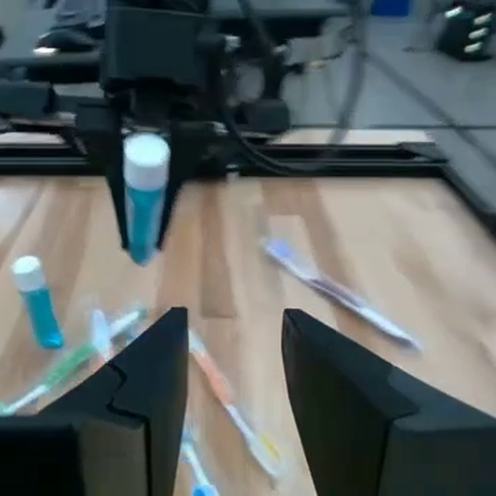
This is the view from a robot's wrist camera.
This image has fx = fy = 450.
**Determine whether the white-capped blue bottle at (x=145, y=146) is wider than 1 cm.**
Yep

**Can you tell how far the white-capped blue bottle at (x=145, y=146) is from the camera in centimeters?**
~23.1 cm

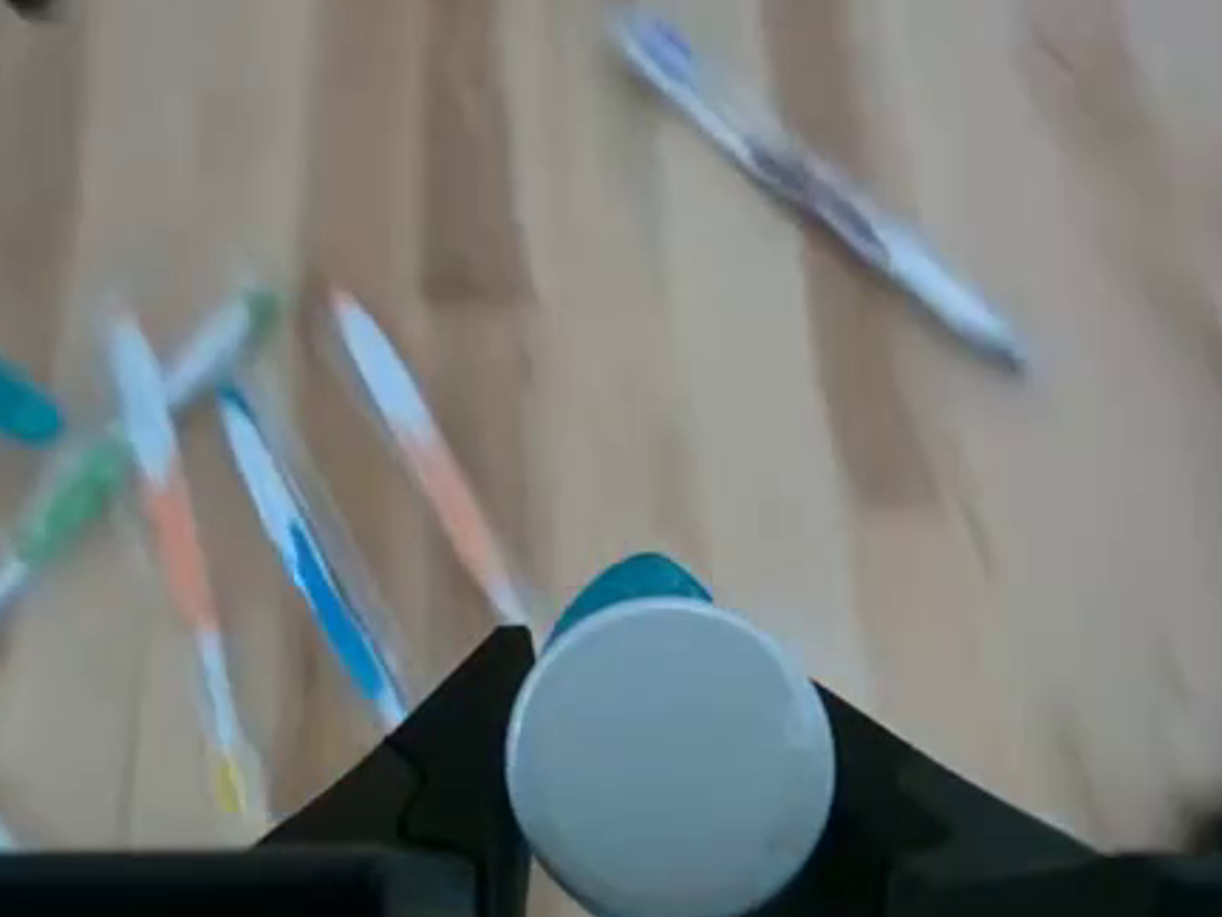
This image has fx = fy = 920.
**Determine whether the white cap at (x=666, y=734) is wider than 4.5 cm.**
Nope

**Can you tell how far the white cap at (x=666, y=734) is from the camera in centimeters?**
~6.6 cm

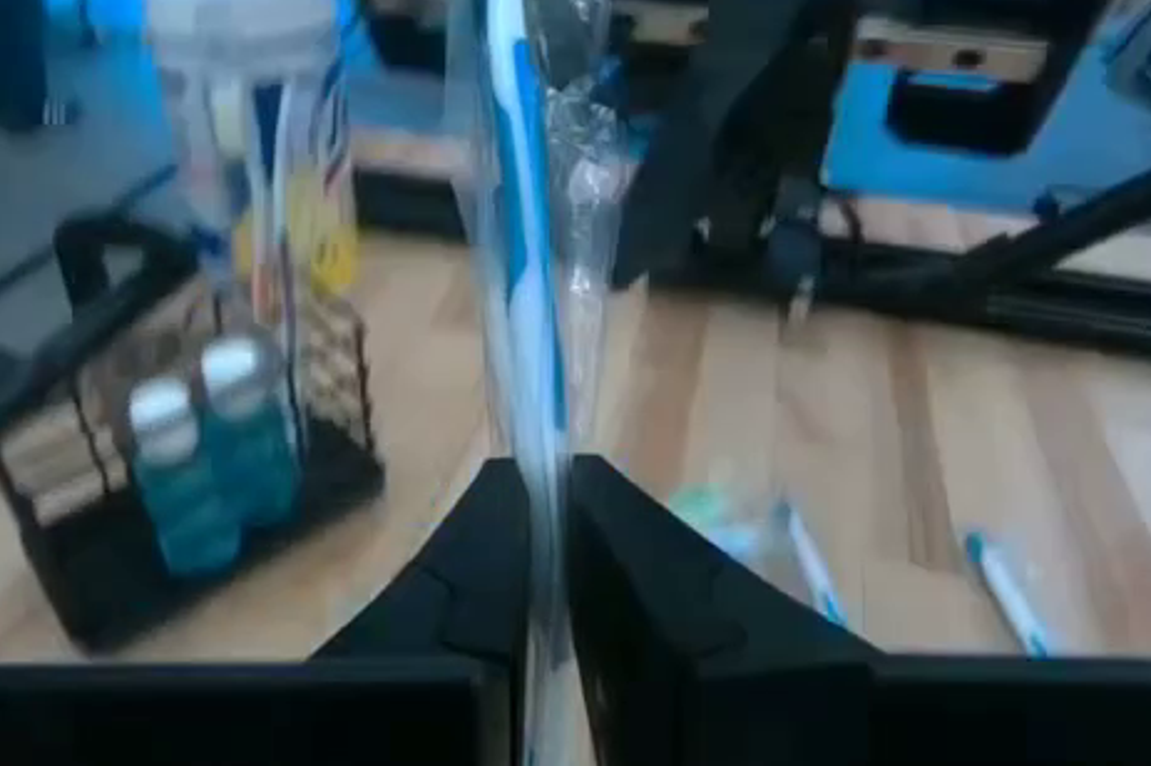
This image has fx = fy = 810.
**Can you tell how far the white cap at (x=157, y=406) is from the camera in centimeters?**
~31.1 cm

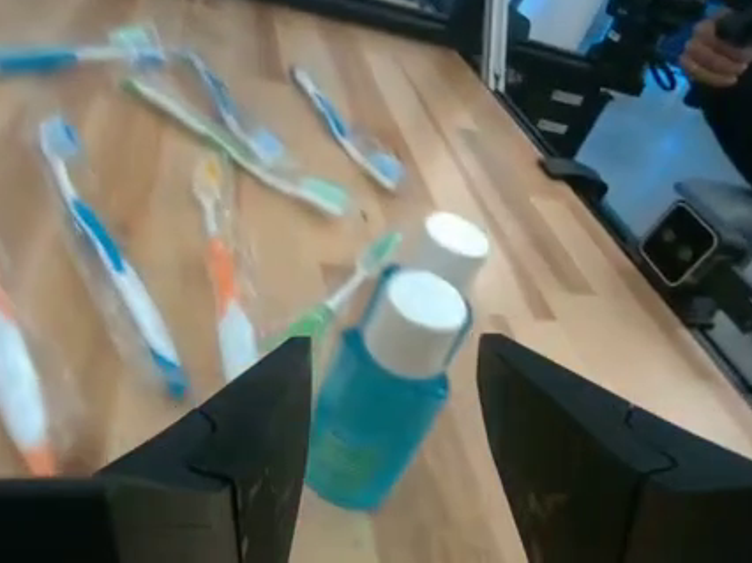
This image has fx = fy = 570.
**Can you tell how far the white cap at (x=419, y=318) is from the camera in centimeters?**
~14.5 cm

